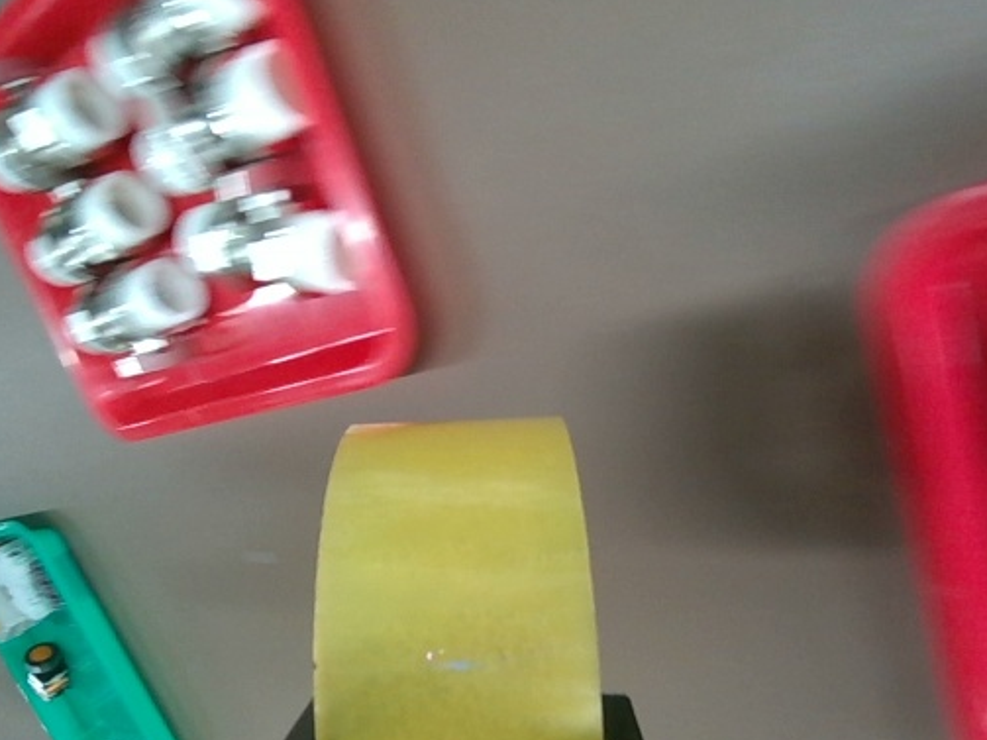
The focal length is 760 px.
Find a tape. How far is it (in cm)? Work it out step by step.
Pixel: (456, 638)
Edges: (317, 676), (597, 662)
Size in the image = sqrt((597 - 317)^2 + (676 - 662)^2) = 280 px
Actual size: about 5.0 cm
Depth = focal length * actual size / size in the image = 760 * 5.0 / 280 = 13.6 cm
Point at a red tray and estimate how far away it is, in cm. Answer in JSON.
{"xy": [259, 356], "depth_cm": 49.4}
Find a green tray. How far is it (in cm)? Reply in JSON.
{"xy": [106, 727], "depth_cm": 90.6}
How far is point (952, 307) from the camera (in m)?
0.28
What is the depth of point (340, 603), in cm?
13.9
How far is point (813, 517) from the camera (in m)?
0.35
